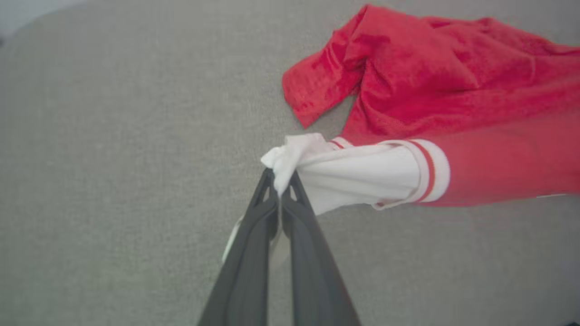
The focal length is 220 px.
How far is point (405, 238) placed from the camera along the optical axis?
0.183m

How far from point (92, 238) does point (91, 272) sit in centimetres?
2.6

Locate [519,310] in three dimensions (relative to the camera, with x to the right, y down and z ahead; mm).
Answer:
(195, 130, 170)

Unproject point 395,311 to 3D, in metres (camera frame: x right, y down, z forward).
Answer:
(0.085, 0.122, 0.169)

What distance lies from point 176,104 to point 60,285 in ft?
0.583

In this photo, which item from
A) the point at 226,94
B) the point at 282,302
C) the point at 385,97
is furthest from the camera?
the point at 226,94

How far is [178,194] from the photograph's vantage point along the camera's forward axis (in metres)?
0.187

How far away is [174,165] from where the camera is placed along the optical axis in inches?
7.69

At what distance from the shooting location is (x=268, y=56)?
241 mm

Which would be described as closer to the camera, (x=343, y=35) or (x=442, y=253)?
(x=442, y=253)

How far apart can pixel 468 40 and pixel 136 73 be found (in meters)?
0.330

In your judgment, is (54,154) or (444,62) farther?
(54,154)

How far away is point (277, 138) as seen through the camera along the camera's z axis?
0.671 feet

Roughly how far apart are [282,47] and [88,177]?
22.8 cm

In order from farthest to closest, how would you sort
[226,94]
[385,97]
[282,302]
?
[226,94] → [385,97] → [282,302]

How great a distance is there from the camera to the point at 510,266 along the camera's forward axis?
18.0 cm

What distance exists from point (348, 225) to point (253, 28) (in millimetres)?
239

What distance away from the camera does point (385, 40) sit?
17.7 cm

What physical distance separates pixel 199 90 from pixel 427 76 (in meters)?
0.210

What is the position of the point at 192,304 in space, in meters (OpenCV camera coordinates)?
(-0.072, 0.113, 0.165)

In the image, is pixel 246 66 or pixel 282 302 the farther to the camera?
pixel 246 66

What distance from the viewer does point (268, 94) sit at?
0.221 meters

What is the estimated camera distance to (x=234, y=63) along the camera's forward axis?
23.8 centimetres
